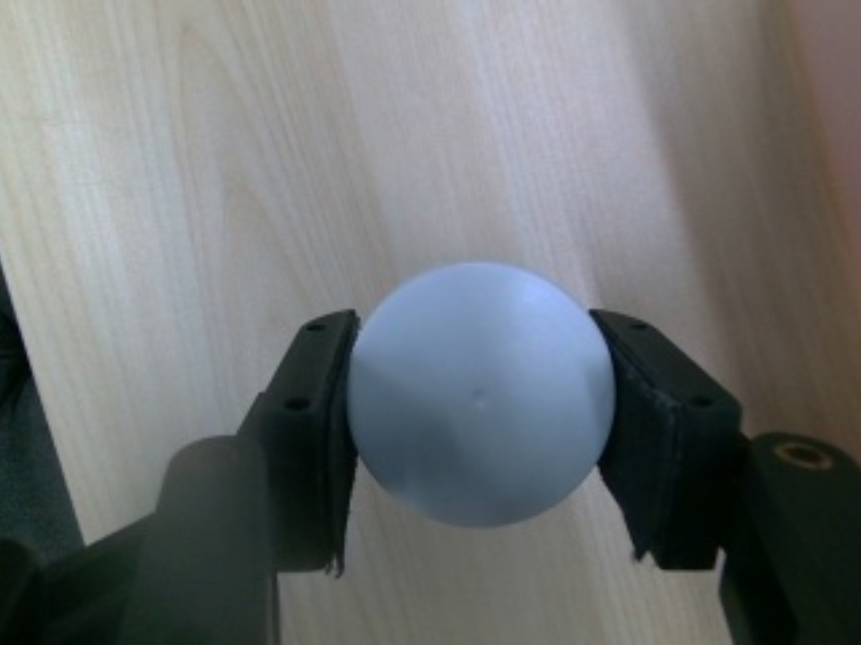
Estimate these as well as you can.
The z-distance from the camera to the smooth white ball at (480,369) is 83 millimetres.
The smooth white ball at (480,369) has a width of 39 millimetres.
